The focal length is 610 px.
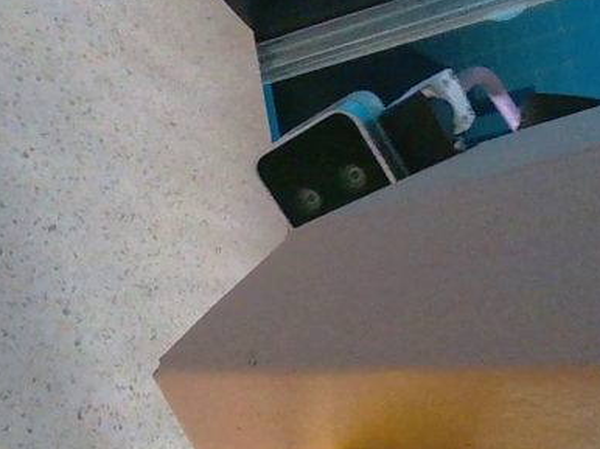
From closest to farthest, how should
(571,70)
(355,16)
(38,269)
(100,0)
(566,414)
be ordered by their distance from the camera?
(566,414) → (38,269) → (100,0) → (571,70) → (355,16)

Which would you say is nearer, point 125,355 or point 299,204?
point 299,204

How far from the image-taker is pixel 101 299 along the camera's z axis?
0.342 metres

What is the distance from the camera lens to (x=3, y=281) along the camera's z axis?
10.83 inches

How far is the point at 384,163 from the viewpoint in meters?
0.185

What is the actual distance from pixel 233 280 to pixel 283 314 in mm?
429

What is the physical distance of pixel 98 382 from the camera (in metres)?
0.321

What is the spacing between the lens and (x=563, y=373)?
62 millimetres

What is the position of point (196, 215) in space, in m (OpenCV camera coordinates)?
(-0.082, -0.007, 0.483)

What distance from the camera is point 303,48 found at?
2.476 ft

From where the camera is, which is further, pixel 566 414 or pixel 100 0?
pixel 100 0

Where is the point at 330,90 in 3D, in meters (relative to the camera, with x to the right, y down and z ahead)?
(0.038, -0.166, 0.767)

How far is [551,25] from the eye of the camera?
27.28 inches

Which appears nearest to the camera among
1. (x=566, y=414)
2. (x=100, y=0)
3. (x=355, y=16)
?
(x=566, y=414)

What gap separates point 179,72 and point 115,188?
167 mm

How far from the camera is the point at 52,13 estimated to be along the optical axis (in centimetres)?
36.1

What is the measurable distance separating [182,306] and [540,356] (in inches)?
15.01

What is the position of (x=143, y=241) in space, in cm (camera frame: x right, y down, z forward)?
(-10.2, 1.2, 39.7)

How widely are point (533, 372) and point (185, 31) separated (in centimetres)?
52.9

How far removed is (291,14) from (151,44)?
0.287 metres

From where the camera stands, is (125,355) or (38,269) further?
(125,355)

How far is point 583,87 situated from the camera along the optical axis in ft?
2.216

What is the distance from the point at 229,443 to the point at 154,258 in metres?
0.317
